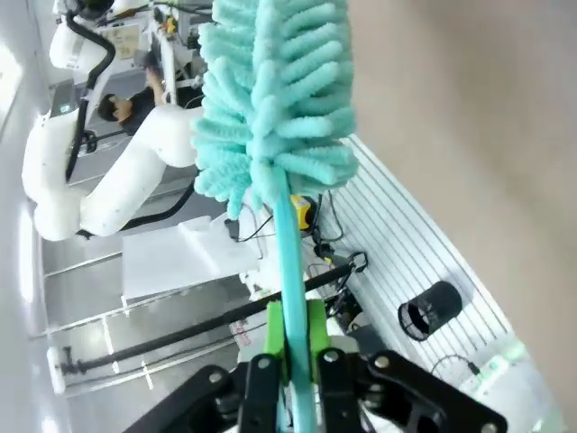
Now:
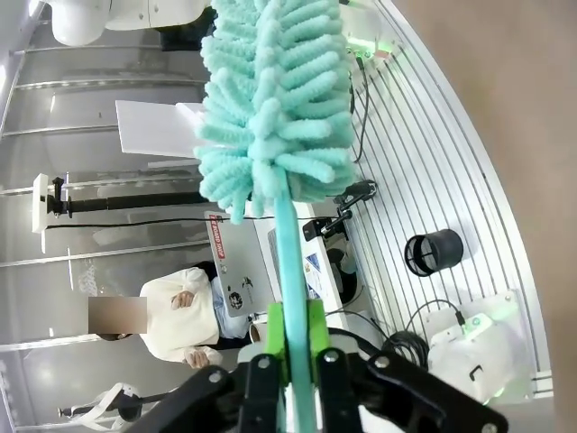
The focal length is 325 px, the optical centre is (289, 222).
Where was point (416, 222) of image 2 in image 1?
[413, 282]
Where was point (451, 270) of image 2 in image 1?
[457, 319]
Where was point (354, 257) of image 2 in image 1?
[373, 326]
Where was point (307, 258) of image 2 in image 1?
hidden
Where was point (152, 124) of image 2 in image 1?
[153, 258]
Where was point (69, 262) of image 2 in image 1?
[138, 381]
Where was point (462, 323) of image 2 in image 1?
[477, 373]
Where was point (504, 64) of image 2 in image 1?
[406, 107]
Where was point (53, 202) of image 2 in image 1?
[66, 367]
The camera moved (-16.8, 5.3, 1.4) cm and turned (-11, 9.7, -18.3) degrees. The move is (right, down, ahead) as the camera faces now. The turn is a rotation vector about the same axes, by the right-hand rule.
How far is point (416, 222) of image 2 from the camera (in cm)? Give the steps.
Same point in image 1: (413, 282)
Lens distortion: too large to triangulate
Estimated depth ≈ 68.7 cm
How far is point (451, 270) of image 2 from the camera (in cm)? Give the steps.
Same point in image 1: (457, 319)
Lens distortion: too large to triangulate
Estimated depth ≈ 61.6 cm
